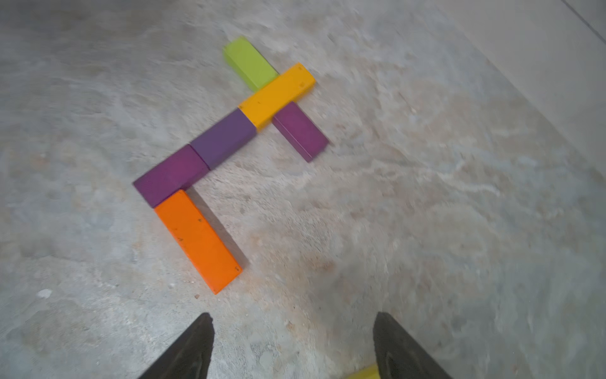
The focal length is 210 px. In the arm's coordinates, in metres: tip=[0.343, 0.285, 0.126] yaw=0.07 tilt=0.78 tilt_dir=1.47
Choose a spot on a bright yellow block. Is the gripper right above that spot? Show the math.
Bright yellow block: at (287, 88)
Spot straight below the gripper: (274, 295)
Error right in the picture ~ 0.006 m
Error up in the picture ~ 0.209 m
Picture right, in the arm's axes = (cos(yaw), sin(yaw)) = (cos(0.07), sin(0.07)) = (0.998, 0.070)
Picture up, in the arm's axes = (-sin(yaw), cos(yaw)) = (-0.070, 0.998)
Move = error right * picture right + error up * picture up = 0.006 * (0.998, 0.070) + 0.209 * (-0.070, 0.998) = (-0.009, 0.209) m
Goal = tip + move = (0.343, 0.285) + (-0.009, 0.209) = (0.334, 0.494) m
Distance to move = sqrt((-0.009)**2 + 0.209**2) = 0.209 m
Lined up (within 0.02 m)? 0.209 >= 0.02, so no
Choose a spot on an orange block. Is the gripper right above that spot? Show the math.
Orange block: at (213, 261)
Spot straight below the gripper: (274, 295)
Error right in the picture ~ -0.056 m
Error up in the picture ~ 0.028 m
Picture right, in the arm's axes = (cos(yaw), sin(yaw)) = (cos(0.07), sin(0.07)) = (0.998, 0.070)
Picture up, in the arm's axes = (-sin(yaw), cos(yaw)) = (-0.070, 0.998)
Move = error right * picture right + error up * picture up = -0.056 * (0.998, 0.070) + 0.028 * (-0.070, 0.998) = (-0.058, 0.024) m
Goal = tip + move = (0.343, 0.285) + (-0.058, 0.024) = (0.285, 0.309) m
Distance to move = sqrt((-0.058)**2 + 0.024**2) = 0.063 m
Lined up (within 0.02 m)? 0.063 >= 0.02, so no
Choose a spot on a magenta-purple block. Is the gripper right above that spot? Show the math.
Magenta-purple block: at (297, 128)
Spot straight below the gripper: (274, 295)
Error right in the picture ~ 0.018 m
Error up in the picture ~ 0.162 m
Picture right, in the arm's axes = (cos(yaw), sin(yaw)) = (cos(0.07), sin(0.07)) = (0.998, 0.070)
Picture up, in the arm's axes = (-sin(yaw), cos(yaw)) = (-0.070, 0.998)
Move = error right * picture right + error up * picture up = 0.018 * (0.998, 0.070) + 0.162 * (-0.070, 0.998) = (0.007, 0.163) m
Goal = tip + move = (0.343, 0.285) + (0.007, 0.163) = (0.350, 0.448) m
Distance to move = sqrt(0.007**2 + 0.163**2) = 0.163 m
Lined up (within 0.02 m)? 0.163 >= 0.02, so no
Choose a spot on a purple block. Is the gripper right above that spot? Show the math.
Purple block: at (181, 169)
Spot straight below the gripper: (274, 295)
Error right in the picture ~ -0.094 m
Error up in the picture ~ 0.108 m
Picture right, in the arm's axes = (cos(yaw), sin(yaw)) = (cos(0.07), sin(0.07)) = (0.998, 0.070)
Picture up, in the arm's axes = (-sin(yaw), cos(yaw)) = (-0.070, 0.998)
Move = error right * picture right + error up * picture up = -0.094 * (0.998, 0.070) + 0.108 * (-0.070, 0.998) = (-0.101, 0.101) m
Goal = tip + move = (0.343, 0.285) + (-0.101, 0.101) = (0.242, 0.386) m
Distance to move = sqrt((-0.101)**2 + 0.101**2) = 0.143 m
Lined up (within 0.02 m)? 0.143 >= 0.02, so no
